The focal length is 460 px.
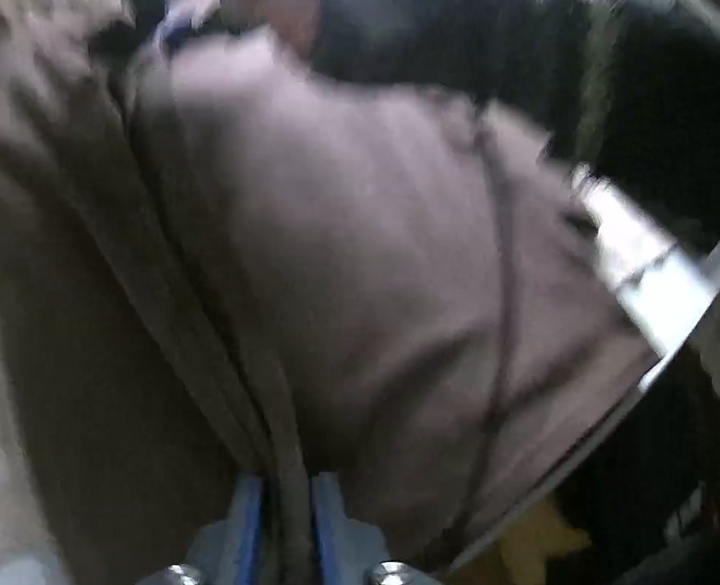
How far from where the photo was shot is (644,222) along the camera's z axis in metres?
0.350

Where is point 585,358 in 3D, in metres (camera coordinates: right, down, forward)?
(0.116, 0.029, 0.212)

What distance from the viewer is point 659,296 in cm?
30.9

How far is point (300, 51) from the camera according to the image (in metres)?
0.139

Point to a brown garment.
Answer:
[332, 234]

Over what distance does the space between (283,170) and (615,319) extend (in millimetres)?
201

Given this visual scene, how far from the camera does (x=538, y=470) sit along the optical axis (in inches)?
6.42

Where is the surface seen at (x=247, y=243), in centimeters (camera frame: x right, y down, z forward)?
(-4.2, -1.9, 16.8)

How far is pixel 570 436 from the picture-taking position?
179 millimetres

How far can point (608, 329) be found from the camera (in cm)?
23.3

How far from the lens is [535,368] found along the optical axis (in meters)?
0.190

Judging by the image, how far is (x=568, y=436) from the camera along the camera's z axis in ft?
0.584
